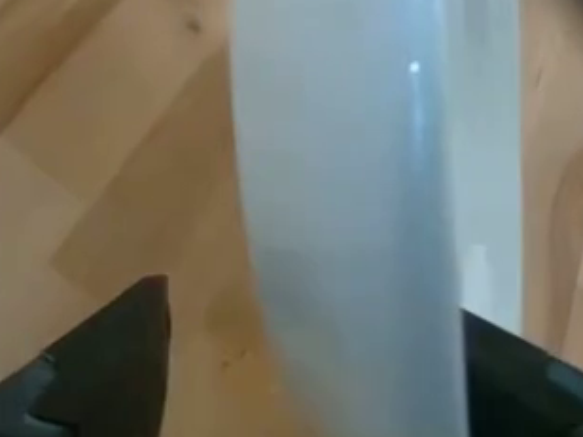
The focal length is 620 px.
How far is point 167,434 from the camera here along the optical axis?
0.514 ft

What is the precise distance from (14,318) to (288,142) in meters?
0.103

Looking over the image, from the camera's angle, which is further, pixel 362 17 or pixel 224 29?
pixel 224 29

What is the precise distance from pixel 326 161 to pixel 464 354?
0.096ft

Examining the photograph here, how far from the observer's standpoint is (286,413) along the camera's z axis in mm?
178

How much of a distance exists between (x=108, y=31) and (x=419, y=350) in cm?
14.7

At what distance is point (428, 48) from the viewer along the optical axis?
0.213 ft

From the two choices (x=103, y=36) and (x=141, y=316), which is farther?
(x=103, y=36)

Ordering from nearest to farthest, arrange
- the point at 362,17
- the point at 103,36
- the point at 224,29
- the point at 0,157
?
1. the point at 362,17
2. the point at 0,157
3. the point at 103,36
4. the point at 224,29

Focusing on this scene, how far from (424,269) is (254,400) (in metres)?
0.117

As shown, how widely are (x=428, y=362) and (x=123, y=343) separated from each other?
3.7cm

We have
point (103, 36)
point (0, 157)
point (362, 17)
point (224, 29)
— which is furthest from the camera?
point (224, 29)

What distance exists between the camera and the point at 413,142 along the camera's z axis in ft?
0.214

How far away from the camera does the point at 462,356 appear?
7.7 cm

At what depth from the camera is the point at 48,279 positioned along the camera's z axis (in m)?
0.150

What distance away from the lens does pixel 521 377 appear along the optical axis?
7.3 centimetres

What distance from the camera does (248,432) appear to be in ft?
0.557

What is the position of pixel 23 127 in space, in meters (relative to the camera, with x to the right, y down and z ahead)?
(-0.072, -0.024, 0.156)

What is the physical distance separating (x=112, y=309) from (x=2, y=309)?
0.069 meters

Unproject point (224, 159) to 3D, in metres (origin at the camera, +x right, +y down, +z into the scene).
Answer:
(-0.021, -0.018, 0.190)

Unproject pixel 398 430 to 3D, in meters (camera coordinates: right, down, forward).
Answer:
(0.012, 0.024, 0.074)

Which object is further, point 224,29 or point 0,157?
point 224,29

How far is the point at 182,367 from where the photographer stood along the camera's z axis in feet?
0.538
